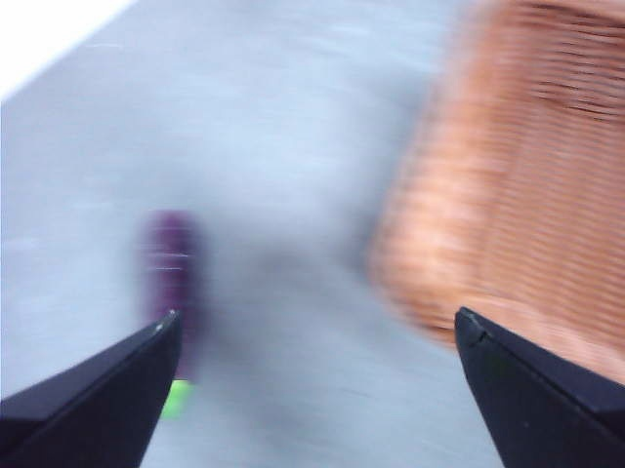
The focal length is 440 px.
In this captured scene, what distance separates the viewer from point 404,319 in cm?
34.8

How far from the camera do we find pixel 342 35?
476 mm

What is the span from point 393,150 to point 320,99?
0.10m

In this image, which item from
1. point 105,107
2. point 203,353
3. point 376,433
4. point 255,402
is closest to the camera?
point 376,433

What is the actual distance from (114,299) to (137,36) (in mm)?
337

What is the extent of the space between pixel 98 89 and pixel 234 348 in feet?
1.18

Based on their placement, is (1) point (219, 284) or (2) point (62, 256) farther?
(2) point (62, 256)

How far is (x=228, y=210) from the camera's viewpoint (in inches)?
16.45

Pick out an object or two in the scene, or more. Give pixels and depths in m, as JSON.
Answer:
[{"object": "eggplant", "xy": [174, 278], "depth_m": 0.356}]

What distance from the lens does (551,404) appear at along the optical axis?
0.273 feet

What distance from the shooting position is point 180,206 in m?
0.43

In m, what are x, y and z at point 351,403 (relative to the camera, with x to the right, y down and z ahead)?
(0.023, 0.124, 0.327)

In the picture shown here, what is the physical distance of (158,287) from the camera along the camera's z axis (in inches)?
14.02

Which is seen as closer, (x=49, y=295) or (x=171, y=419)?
(x=171, y=419)

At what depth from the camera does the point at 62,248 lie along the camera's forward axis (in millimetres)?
434

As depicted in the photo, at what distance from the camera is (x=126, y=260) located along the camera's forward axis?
415 millimetres

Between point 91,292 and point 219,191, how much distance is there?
14.8 centimetres

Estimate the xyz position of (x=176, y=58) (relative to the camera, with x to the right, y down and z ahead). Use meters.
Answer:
(-0.166, -0.205, 0.515)
